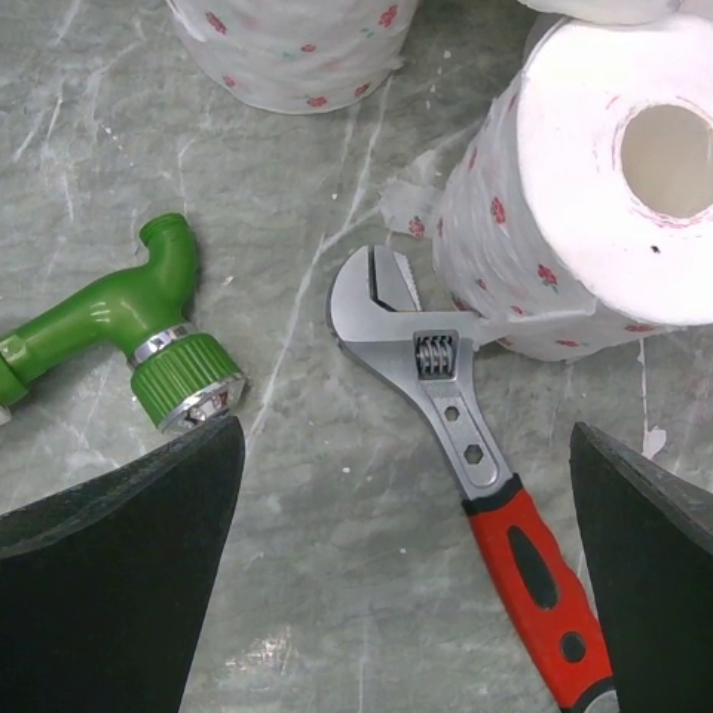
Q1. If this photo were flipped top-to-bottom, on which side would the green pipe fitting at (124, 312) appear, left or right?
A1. left

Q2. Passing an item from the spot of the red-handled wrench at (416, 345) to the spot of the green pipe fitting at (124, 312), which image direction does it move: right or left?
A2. left

